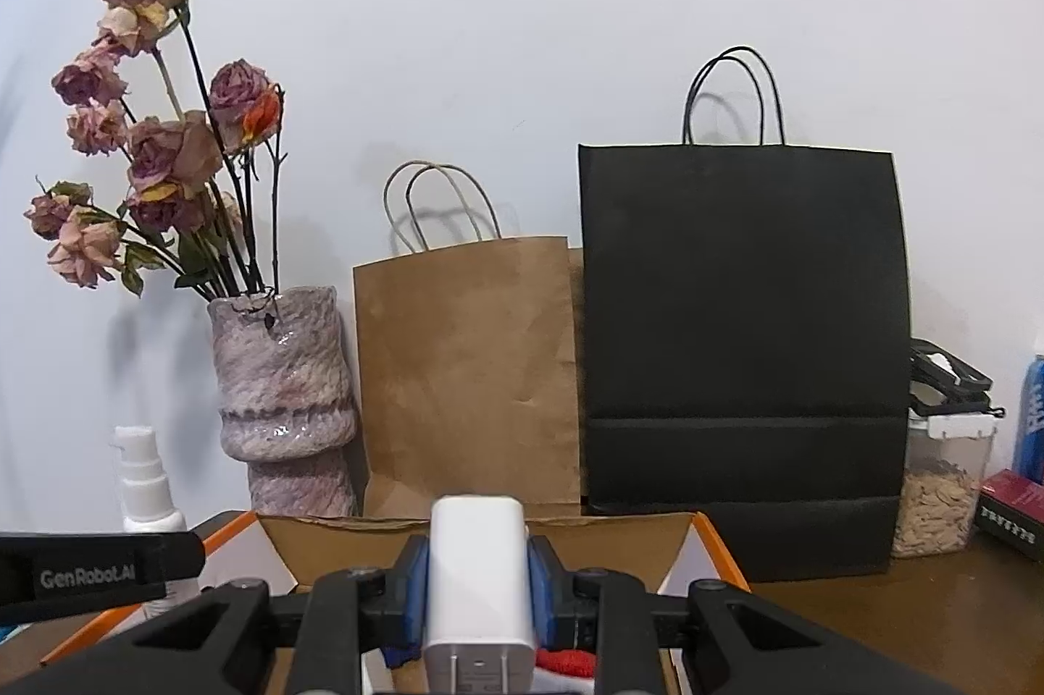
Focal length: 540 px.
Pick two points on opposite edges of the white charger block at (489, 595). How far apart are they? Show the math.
True size ≈ 2.1 cm
Edge pixels: (427, 595), (529, 595)
Apparent size = 529 - 427 = 102 px
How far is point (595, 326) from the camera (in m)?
0.37
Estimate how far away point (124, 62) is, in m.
0.55
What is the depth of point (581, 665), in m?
0.20
